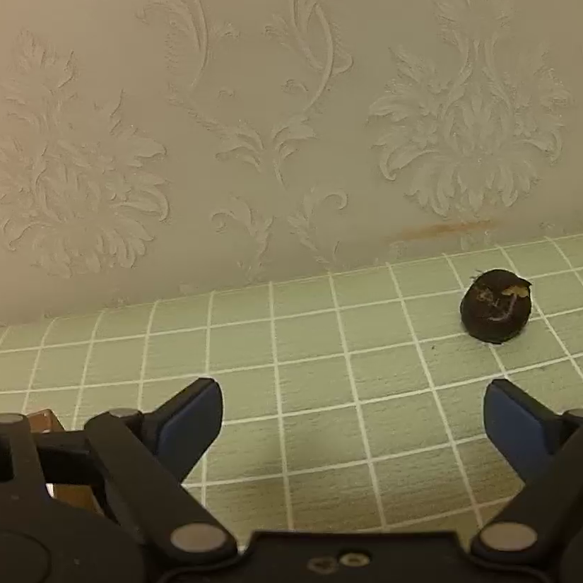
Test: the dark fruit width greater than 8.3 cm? no
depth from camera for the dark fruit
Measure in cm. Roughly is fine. 27
